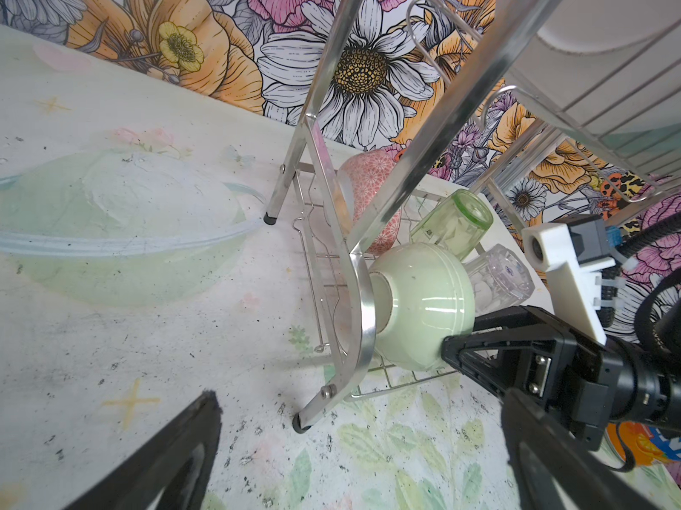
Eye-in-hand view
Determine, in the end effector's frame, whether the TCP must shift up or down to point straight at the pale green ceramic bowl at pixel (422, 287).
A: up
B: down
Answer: B
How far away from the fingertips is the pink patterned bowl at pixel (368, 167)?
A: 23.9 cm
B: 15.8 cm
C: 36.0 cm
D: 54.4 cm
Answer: A
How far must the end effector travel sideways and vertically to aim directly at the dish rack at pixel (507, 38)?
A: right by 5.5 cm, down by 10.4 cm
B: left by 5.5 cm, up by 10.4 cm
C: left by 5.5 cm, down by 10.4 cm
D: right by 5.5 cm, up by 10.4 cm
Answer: D
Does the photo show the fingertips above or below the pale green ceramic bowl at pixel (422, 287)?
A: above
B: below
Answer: B
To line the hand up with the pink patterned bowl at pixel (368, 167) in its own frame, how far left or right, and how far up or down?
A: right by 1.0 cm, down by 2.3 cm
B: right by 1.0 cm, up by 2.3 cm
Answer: B
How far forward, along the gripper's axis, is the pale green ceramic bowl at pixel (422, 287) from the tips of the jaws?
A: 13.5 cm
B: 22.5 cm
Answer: A
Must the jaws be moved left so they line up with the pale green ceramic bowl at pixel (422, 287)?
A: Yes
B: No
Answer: B
